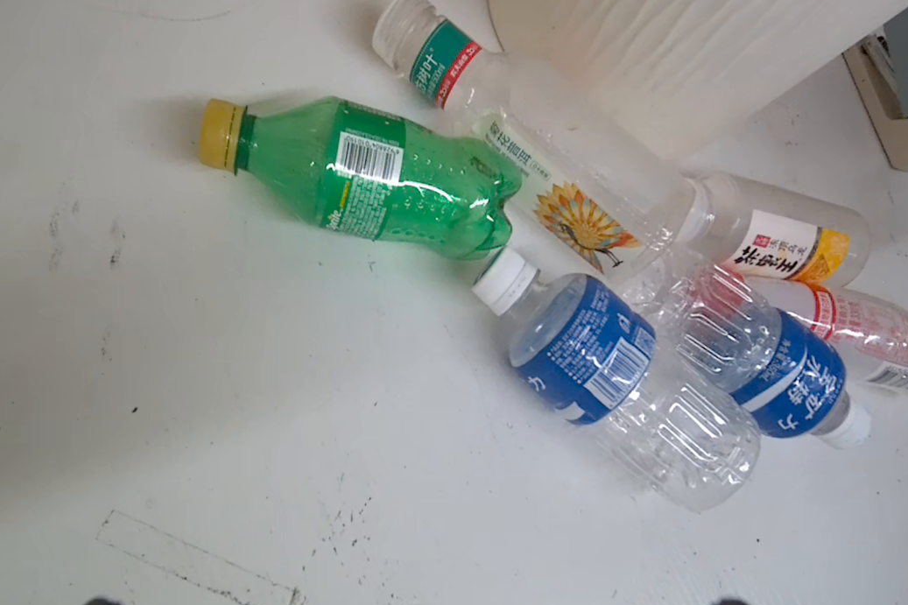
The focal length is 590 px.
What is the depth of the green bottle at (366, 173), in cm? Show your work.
Actual size ~ 15.2 cm
Edge pixels: (203, 125), (504, 214)
Size in the image = sqrt((504 - 203)**2 + (214 - 125)**2) = 314 px
Distance from the camera = focal length * actual size / size in the image = 590 * 15.2 / 314 = 28.6 cm
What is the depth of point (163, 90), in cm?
31.8
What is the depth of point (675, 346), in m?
0.31
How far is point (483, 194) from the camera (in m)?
0.30
